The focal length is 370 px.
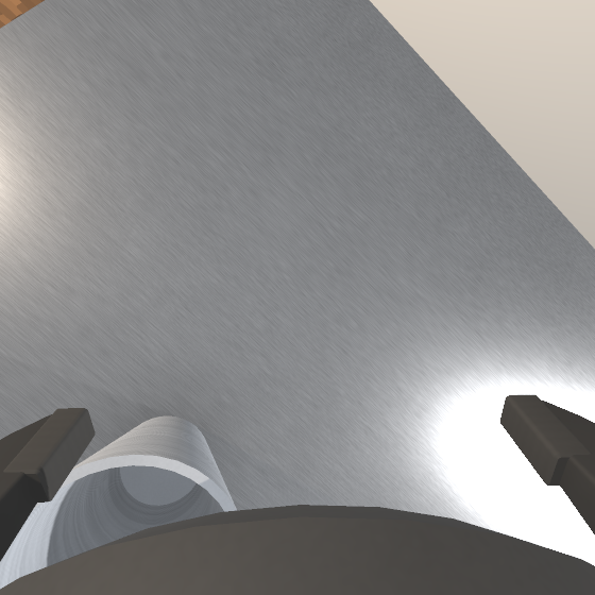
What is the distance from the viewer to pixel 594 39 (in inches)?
13.80

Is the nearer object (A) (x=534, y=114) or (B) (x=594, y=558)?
(B) (x=594, y=558)

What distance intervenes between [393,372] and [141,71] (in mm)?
249

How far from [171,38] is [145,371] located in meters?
0.208

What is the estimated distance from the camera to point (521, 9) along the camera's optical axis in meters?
0.371

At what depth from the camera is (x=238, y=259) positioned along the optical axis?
0.753 feet

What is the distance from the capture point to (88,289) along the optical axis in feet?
0.678

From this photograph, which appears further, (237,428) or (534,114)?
(534,114)

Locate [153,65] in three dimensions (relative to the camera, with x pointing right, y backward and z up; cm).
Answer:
(-9.0, -23.0, 14.5)

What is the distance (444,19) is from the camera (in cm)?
42.6

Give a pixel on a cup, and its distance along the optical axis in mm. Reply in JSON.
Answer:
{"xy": [121, 495], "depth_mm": 189}

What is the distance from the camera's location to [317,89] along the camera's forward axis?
25.6 centimetres

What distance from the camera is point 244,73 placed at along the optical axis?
244 mm

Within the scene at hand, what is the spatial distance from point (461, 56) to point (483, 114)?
0.251 ft

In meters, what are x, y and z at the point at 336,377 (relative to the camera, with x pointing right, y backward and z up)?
(0.025, -0.236, -0.051)

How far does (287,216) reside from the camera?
0.789 feet

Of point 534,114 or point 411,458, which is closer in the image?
point 411,458

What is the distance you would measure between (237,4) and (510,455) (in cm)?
36.4
